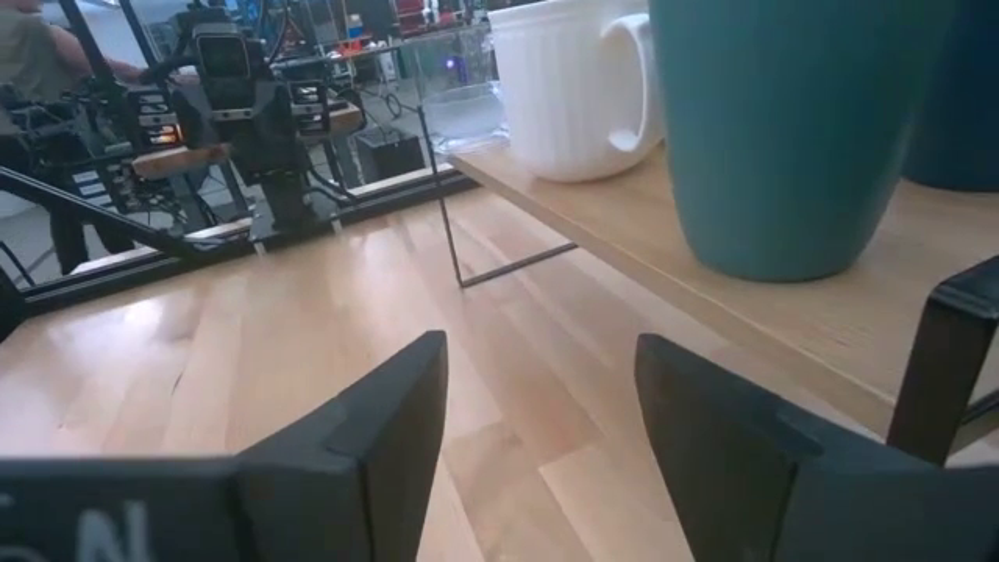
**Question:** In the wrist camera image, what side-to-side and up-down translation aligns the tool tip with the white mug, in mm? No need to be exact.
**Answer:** right 24, then up 76

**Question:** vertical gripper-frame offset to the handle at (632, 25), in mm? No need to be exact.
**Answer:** up 82

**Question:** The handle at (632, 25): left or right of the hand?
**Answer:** right

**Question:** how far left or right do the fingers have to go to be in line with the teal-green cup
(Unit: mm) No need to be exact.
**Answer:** right 65

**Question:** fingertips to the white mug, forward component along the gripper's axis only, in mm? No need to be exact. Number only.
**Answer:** 163

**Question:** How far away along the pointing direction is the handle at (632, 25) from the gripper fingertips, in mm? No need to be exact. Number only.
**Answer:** 139

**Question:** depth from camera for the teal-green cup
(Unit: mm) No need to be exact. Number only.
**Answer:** 128

